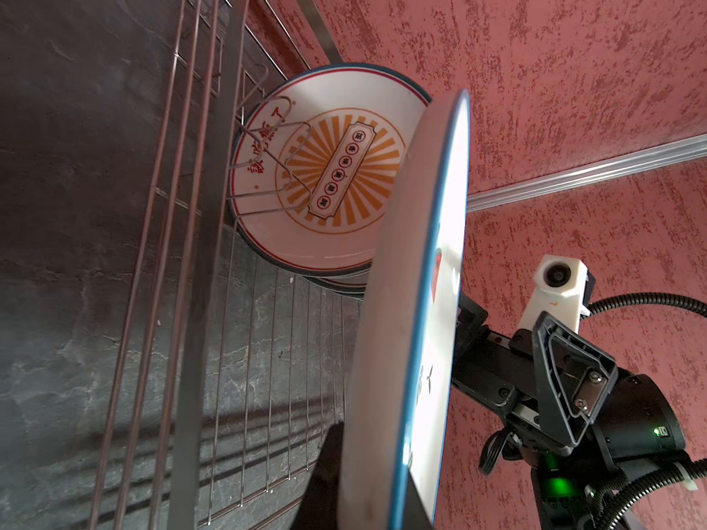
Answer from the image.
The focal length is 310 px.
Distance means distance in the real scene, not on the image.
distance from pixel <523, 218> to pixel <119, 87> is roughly 82.8 centimetres
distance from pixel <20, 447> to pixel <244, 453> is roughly 15.0 centimetres
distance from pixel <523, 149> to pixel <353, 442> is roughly 75.3 centimetres
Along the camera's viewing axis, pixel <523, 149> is 65.8 centimetres out.
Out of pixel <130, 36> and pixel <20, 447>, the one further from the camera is pixel <130, 36>.
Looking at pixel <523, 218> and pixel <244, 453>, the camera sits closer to pixel <244, 453>.
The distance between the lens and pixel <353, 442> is 6.0 centimetres.
